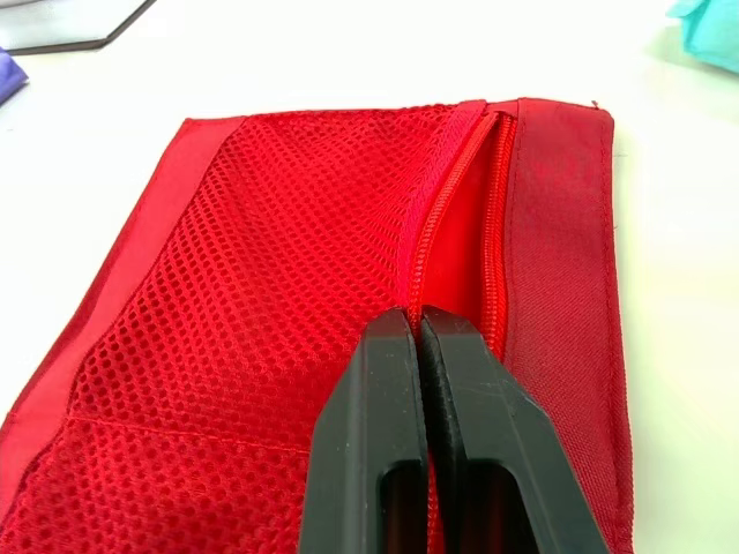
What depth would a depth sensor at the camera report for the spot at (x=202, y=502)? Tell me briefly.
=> Roughly 10.9 cm from the viewpoint.
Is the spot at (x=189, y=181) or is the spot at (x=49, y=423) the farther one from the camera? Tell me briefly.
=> It's the spot at (x=189, y=181).
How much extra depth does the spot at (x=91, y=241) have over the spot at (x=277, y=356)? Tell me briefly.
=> The spot at (x=91, y=241) sits 7.4 cm further back.
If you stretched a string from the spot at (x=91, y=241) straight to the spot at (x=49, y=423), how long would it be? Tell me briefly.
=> approx 9.2 cm
